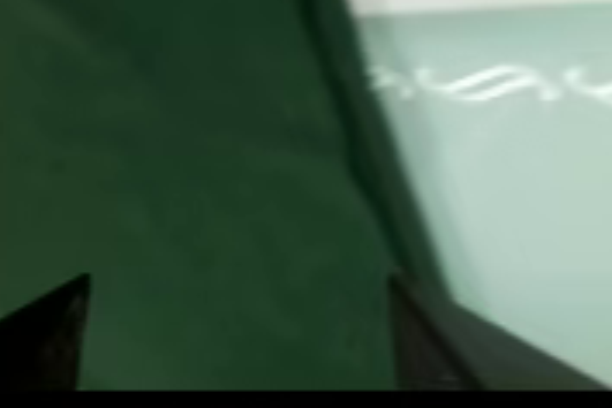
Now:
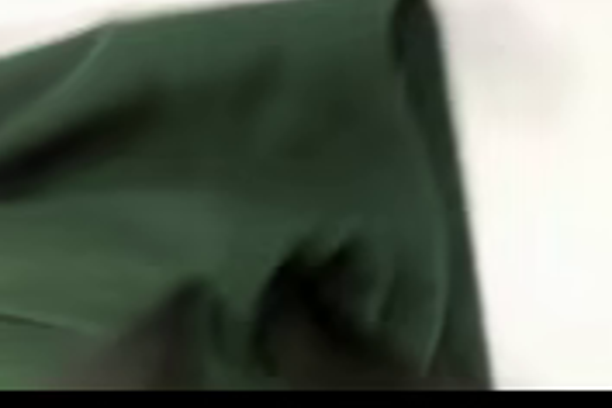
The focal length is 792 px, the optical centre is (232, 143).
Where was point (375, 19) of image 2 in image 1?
out of view
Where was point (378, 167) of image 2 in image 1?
out of view
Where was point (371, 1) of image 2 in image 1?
out of view
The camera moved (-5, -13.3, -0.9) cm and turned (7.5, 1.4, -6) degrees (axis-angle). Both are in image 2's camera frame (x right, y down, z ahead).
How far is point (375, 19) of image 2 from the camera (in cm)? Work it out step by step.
Match in image 1: out of view, so can't triangulate
Depth by eye ≈ 18.4 cm
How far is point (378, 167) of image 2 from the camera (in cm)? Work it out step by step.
Match in image 1: out of view, so can't triangulate
Depth by eye ≈ 19.4 cm
